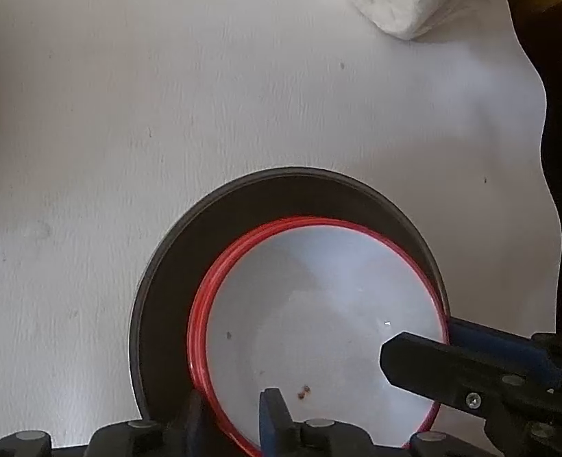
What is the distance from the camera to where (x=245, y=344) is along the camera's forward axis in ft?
0.54

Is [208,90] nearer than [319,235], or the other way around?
[319,235]

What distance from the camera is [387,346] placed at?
0.17 meters

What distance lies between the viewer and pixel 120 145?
21.6 centimetres

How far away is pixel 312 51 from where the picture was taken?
0.26 meters

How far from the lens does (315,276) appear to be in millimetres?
175

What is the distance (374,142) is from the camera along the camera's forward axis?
270mm

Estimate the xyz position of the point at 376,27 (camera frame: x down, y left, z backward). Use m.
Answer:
(-0.120, -0.058, -0.286)

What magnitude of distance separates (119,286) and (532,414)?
0.16m

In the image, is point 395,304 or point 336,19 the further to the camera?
point 336,19

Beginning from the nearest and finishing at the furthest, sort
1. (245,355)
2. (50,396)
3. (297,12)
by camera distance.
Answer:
1. (245,355)
2. (50,396)
3. (297,12)

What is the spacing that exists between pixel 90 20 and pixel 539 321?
315 mm

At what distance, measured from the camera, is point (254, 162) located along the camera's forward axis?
0.24 m

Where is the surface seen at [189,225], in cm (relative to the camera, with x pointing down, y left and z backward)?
(-0.1, 3.0, -16.7)

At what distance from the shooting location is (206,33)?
0.24m

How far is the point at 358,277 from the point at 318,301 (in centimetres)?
1.6

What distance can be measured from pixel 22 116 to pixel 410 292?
0.17 m

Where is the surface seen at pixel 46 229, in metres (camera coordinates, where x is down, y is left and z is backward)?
(-0.001, 0.096, -0.197)

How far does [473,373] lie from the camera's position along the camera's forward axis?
5.68 inches

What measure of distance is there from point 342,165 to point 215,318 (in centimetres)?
12.8

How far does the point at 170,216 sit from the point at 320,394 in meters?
0.10

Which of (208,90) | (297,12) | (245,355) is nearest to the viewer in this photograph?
(245,355)

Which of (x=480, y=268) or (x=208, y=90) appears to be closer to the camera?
(x=208, y=90)
